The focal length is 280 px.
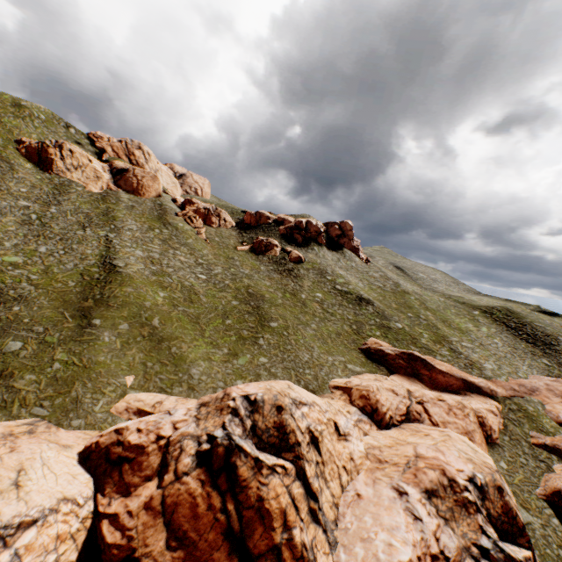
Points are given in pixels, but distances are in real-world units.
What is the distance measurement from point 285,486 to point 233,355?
16.6 meters

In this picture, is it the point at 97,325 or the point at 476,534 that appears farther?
the point at 97,325

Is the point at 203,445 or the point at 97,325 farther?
the point at 97,325

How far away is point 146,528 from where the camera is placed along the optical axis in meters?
15.0

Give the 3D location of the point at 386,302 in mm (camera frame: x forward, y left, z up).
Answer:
(55656, -20958, -4261)

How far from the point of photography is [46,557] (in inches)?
516

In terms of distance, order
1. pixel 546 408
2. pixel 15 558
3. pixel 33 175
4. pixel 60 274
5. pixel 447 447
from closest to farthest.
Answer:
pixel 15 558 < pixel 447 447 < pixel 60 274 < pixel 546 408 < pixel 33 175

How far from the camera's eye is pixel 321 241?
6700 cm

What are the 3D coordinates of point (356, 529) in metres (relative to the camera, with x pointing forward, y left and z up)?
(18.27, -4.94, -16.13)

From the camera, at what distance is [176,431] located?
18750 mm

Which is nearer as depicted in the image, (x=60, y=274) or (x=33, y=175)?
(x=60, y=274)

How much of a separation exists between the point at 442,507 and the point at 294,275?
40177 millimetres

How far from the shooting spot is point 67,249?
3831cm

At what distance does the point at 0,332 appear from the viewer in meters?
25.9

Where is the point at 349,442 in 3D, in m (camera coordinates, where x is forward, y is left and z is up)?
(24.34, -5.97, -13.96)

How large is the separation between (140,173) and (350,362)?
189ft

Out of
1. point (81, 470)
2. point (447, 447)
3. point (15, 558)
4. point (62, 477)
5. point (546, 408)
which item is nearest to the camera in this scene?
point (15, 558)

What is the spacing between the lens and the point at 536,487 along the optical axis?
27047 mm

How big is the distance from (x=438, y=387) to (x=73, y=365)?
41.0 metres

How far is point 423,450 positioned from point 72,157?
72.9 metres

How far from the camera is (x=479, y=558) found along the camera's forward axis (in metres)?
16.9

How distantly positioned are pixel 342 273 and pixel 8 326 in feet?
171

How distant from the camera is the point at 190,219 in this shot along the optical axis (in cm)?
5897
